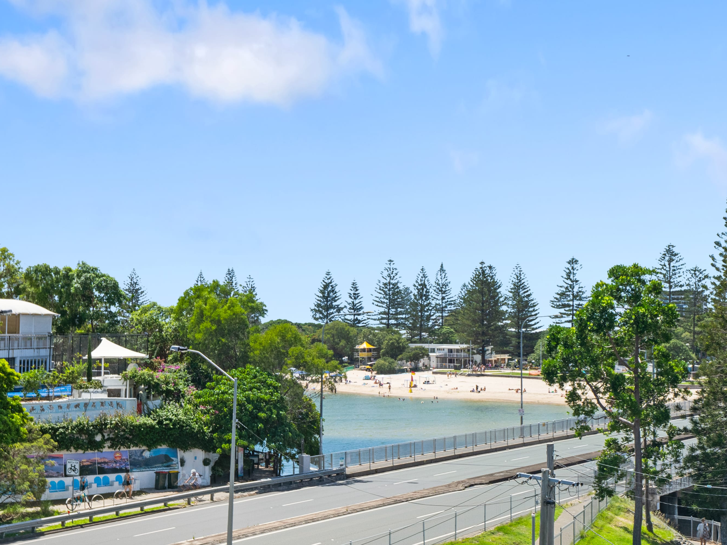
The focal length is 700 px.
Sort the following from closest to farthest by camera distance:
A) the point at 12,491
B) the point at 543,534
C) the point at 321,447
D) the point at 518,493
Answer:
the point at 543,534
the point at 12,491
the point at 518,493
the point at 321,447

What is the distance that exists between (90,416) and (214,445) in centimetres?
683

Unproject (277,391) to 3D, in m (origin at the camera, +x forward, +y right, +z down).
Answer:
(41.93, -5.15, 7.13)

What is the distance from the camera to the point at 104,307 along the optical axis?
195 ft

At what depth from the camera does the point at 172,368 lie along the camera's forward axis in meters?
45.7

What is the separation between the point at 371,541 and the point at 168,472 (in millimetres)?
16067

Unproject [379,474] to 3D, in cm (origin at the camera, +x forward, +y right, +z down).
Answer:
(4233, 99, 1218)

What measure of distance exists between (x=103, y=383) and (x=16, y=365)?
6.22 meters

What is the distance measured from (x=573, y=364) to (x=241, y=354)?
24530mm

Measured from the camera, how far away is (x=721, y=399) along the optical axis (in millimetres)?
48296

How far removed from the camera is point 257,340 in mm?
45577

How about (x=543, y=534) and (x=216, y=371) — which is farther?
(x=216, y=371)

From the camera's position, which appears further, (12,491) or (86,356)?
(86,356)

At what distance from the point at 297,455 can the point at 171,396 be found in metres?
8.53

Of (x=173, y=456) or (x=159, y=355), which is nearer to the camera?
(x=173, y=456)

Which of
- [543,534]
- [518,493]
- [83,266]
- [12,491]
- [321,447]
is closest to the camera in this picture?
[543,534]

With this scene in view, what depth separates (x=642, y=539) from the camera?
36531 mm

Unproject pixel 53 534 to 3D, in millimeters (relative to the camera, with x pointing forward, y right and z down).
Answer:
(28622, -12584, 10625)

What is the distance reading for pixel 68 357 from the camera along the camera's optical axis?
48.8 metres

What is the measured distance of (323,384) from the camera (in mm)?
43998

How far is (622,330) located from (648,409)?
390 centimetres

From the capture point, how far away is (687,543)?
4002 cm

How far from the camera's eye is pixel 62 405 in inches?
1422
